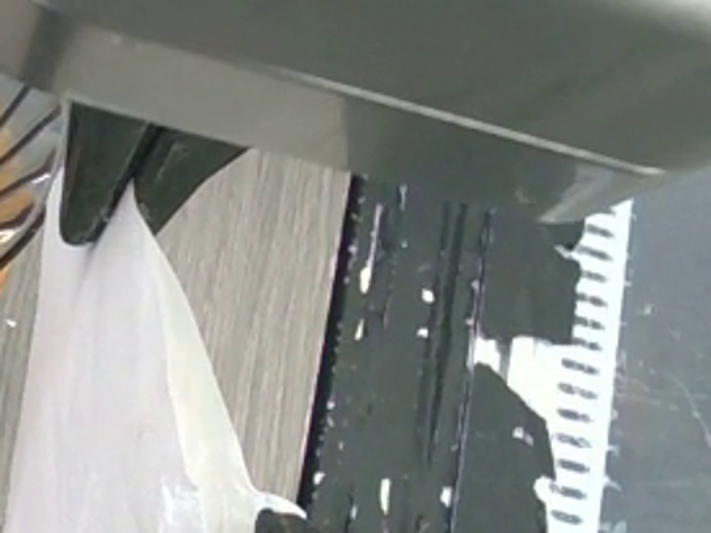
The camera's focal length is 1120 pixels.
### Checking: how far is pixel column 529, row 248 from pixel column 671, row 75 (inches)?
18.7 inches

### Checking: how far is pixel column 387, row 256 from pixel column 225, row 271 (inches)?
2.9 inches

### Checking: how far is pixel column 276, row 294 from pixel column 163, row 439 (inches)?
12.2 inches

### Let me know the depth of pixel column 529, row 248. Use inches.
20.6 inches

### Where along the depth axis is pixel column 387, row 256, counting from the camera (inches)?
19.6 inches

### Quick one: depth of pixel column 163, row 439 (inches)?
6.4 inches

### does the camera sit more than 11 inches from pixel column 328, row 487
Yes

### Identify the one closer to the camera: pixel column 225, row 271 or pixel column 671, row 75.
Pixel column 671, row 75

